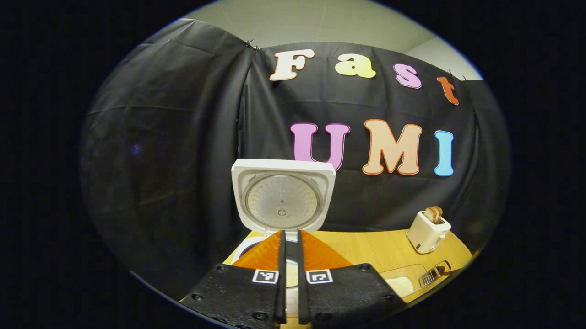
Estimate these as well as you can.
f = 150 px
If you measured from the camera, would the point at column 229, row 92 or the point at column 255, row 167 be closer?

The point at column 255, row 167.

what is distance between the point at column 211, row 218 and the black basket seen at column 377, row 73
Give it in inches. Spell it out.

No black basket in this image.

